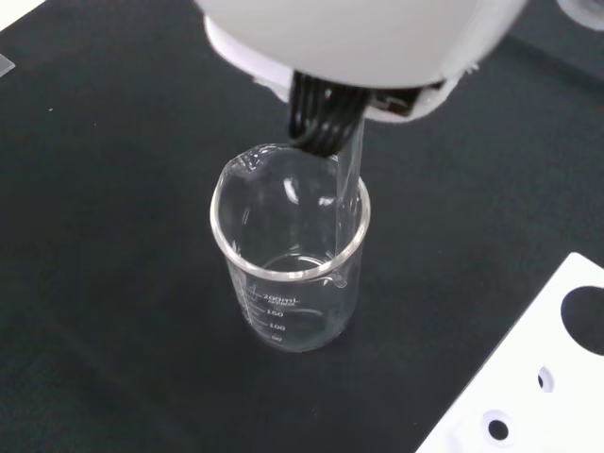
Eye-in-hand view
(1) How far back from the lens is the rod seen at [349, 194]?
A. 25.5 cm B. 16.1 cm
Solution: A.
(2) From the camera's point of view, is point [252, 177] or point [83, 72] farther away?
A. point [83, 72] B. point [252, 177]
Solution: A.
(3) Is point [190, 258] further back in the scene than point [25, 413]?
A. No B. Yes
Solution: B.
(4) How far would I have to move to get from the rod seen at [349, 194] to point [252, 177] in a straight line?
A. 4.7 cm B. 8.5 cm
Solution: A.
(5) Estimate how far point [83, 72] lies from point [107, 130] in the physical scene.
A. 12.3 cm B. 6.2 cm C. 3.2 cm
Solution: B.
